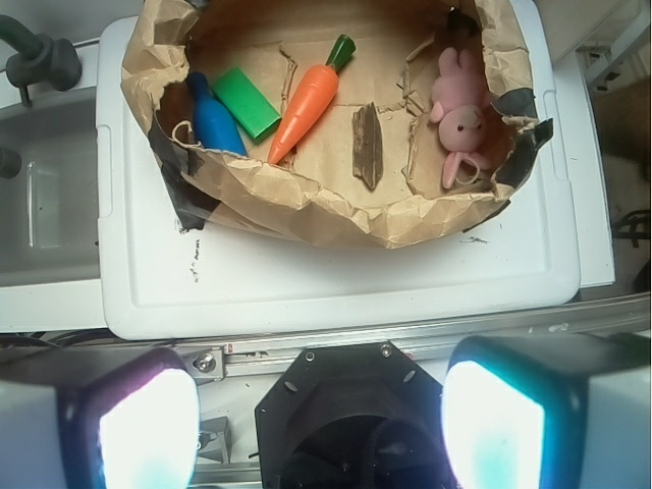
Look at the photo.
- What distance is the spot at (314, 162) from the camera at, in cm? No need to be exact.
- 29 cm
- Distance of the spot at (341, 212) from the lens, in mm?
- 182 mm
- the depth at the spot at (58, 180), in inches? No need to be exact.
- 12 in
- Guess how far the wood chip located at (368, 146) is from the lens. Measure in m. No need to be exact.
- 0.29 m
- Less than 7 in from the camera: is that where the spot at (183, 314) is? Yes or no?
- no
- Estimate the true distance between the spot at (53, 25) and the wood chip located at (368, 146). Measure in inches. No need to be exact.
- 13 in
